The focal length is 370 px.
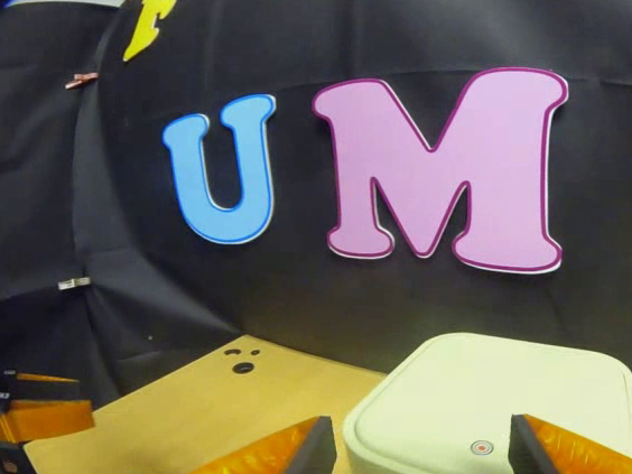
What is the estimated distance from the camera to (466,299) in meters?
0.489

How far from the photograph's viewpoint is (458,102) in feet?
1.321

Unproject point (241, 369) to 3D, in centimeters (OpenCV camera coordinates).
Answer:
(-18.8, 33.1, 76.9)

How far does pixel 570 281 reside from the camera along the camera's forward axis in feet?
1.258

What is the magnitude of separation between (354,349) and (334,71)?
56.9 cm

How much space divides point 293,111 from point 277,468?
555 millimetres

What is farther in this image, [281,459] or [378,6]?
[378,6]

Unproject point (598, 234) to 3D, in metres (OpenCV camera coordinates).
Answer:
(0.341, -0.012, 0.342)

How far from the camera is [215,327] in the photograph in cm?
95.9

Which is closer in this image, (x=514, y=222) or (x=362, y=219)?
(x=514, y=222)

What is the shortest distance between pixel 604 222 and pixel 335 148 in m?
0.392

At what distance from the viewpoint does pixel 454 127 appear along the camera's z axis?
16.38 inches

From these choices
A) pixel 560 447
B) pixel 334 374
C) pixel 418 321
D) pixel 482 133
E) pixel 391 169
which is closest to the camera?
pixel 560 447

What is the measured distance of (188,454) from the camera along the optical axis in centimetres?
47.6

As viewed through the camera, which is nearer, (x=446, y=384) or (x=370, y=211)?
(x=446, y=384)

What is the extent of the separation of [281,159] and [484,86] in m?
0.341

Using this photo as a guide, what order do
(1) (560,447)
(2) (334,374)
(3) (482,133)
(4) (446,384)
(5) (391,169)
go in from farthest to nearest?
(2) (334,374) → (5) (391,169) → (3) (482,133) → (4) (446,384) → (1) (560,447)

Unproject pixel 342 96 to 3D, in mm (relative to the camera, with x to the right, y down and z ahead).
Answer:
(26, -234, 496)

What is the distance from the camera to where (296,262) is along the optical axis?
0.657 metres

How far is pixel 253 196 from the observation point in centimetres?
63.8

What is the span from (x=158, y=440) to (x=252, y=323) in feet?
1.338

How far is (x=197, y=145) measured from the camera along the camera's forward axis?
0.671 meters

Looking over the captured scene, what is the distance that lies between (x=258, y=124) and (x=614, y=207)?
551 millimetres
